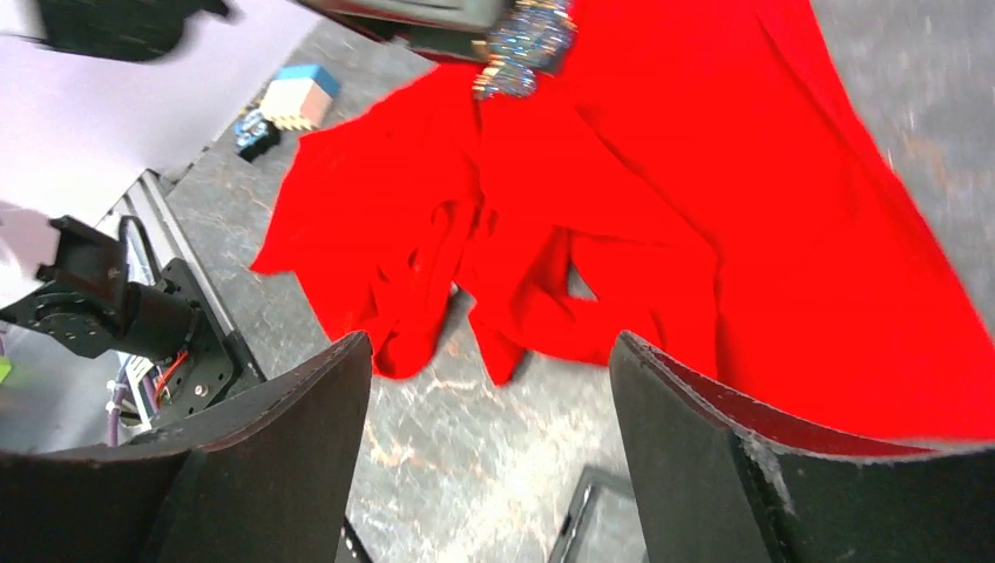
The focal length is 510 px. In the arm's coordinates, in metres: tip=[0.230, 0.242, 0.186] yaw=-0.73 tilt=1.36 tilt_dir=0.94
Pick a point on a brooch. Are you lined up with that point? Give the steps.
Brooch: at (529, 38)
Going straight down, the gripper lands at: (617, 432)
Error right in the picture ≈ 0.024 m (as if seen from straight overhead; perspective puts the point's pixel left of the landing spot)
Error up in the picture ≈ 0.090 m
Picture right, in the arm's axes = (cos(yaw), sin(yaw)) = (cos(-0.73), sin(-0.73)) = (0.745, -0.667)
Picture up, in the arm's axes = (-sin(yaw), cos(yaw)) = (0.667, 0.745)
Move = error right · picture right + error up · picture up = 0.024 · (0.745, -0.667) + 0.090 · (0.667, 0.745) = (0.078, 0.051) m
Target = tip + move = (0.230, 0.242) + (0.078, 0.051) = (0.308, 0.293) m
Length of the move = √(0.078² + 0.051²) = 0.093 m
Lined up (within 0.02 m)? 0.093 ≥ 0.02, so no
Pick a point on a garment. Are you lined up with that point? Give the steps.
Garment: at (682, 175)
Going straight down, the gripper lands at: (617, 432)
Error right in the picture ≈ 0.060 m
Error up in the picture ≈ 0.156 m
Picture right, in the arm's axes = (cos(yaw), sin(yaw)) = (cos(-0.73), sin(-0.73)) = (0.745, -0.667)
Picture up, in the arm's axes = (-sin(yaw), cos(yaw)) = (0.667, 0.745)
Move = error right · picture right + error up · picture up = 0.060 · (0.745, -0.667) + 0.156 · (0.667, 0.745) = (0.149, 0.076) m
Target = tip + move = (0.230, 0.242) + (0.149, 0.076) = (0.379, 0.318) m
Length of the move = √(0.149² + 0.076²) = 0.167 m
Lined up (within 0.02 m)? 0.167 ≥ 0.02, so no
